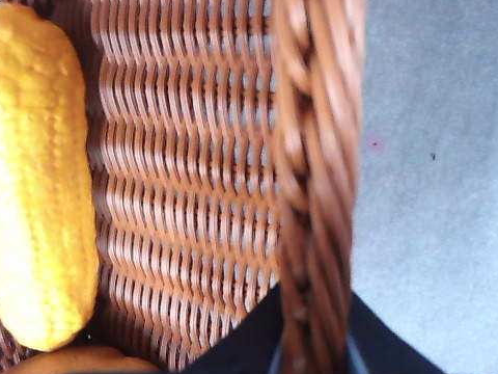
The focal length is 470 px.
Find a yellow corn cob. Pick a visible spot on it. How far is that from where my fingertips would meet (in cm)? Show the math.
Where the fingertips would meet: at (315, 285), depth ≈ 13.4 cm
Yellow corn cob: at (33, 165), depth ≈ 18.5 cm
Ahead = object depth - fingertip depth = 18.5 - 13.4 = 5.1 cm
Right of the fingertips ≈ -11.1 cm
Down from the fingertips ≈ -3.7 cm
Straight-line distance = √(ahead² + right² + down²) = √(5.1² + (-11.1)² + (-3.7)²) = 12.8 cm
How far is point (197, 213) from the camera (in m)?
0.185
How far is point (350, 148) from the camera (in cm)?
8.9
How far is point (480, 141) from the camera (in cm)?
29.8
